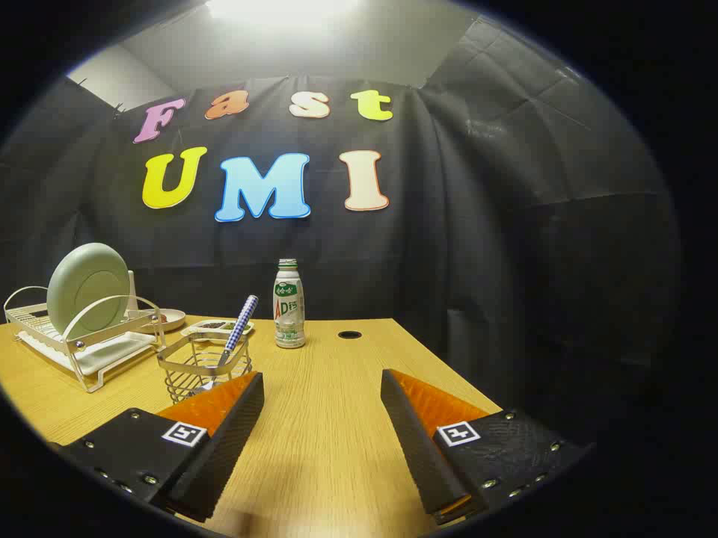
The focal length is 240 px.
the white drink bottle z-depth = 43.3 cm
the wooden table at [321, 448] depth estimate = 15.8 cm
